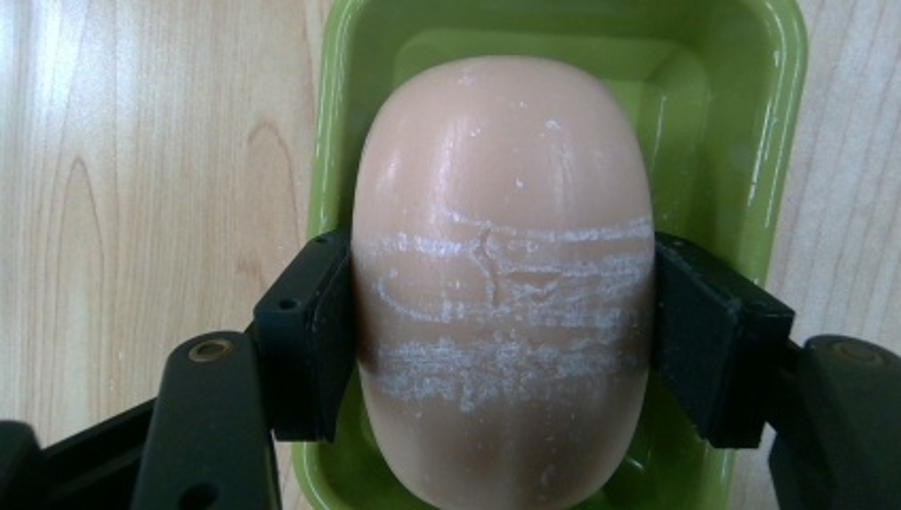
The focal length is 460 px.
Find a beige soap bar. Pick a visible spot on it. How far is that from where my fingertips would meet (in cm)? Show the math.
Where the fingertips would meet: at (491, 263), depth: about 11.2 cm
Beige soap bar: at (504, 228), depth: about 6.8 cm
Ahead = object depth - fingertip depth = 6.8 - 11.2 = -4.4 cm
Right of the fingertips: about -0.2 cm
Down from the fingertips: about -0.6 cm
Straight-line distance = sqrt(ahead^2 + right^2 + down^2) = sqrt((-4.4)^2 + (-0.2)^2 + (-0.6)^2) = 4.4 cm
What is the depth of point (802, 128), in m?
0.113
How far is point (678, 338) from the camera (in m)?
0.075
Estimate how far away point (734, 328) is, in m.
0.062
